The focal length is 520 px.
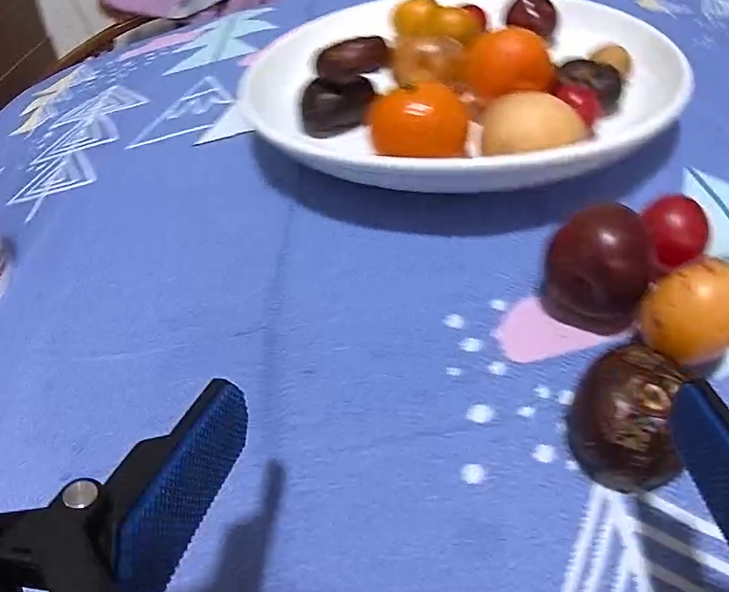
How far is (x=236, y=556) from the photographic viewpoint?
5.45 inches

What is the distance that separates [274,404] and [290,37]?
0.832 ft

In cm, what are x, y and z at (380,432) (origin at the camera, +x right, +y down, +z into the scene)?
(0.4, 4.2, 15.9)

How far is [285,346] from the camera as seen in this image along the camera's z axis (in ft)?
0.62

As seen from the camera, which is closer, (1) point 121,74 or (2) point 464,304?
(2) point 464,304

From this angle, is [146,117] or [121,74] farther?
[121,74]

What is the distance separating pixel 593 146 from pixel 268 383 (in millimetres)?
149

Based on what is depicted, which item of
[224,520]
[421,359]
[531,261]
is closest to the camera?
[224,520]

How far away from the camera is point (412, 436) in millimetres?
157

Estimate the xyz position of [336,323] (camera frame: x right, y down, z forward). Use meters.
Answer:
(-0.010, 0.010, 0.192)

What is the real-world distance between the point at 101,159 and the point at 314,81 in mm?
174

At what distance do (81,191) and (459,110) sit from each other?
247 mm

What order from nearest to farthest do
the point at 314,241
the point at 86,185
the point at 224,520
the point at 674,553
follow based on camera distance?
the point at 674,553 < the point at 224,520 < the point at 314,241 < the point at 86,185

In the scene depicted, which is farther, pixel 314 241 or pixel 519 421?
pixel 314 241

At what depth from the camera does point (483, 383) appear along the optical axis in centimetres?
16.4

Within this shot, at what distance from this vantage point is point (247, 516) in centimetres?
14.7

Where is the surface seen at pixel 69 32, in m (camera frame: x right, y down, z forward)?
(-0.847, -0.671, 1.130)

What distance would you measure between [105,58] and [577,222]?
0.55 m

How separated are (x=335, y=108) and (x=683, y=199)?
0.17 metres

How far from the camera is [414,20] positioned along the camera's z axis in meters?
0.32

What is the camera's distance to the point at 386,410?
0.540 ft

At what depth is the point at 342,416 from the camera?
0.543 ft

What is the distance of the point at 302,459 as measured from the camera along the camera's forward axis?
158mm
